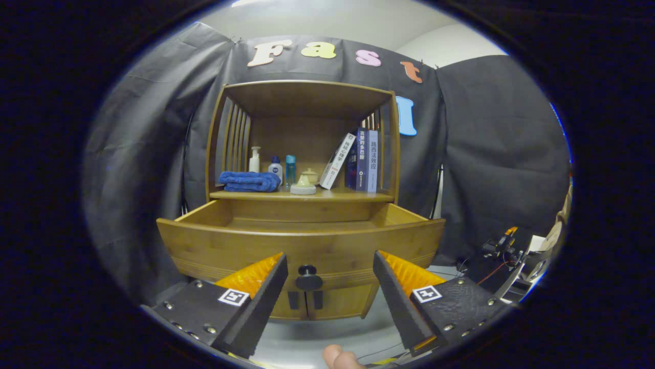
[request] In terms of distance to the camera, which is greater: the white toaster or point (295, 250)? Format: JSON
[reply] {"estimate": null}
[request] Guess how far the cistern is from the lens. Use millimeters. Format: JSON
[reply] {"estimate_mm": null}
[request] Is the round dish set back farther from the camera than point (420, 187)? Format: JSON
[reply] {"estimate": false}
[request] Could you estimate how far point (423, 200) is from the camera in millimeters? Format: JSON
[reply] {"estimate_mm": 1043}
